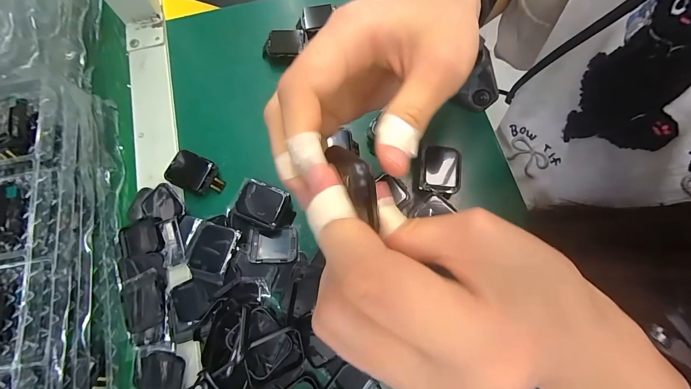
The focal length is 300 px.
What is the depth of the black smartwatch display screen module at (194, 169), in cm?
27.4
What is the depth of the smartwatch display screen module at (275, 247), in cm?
25.6
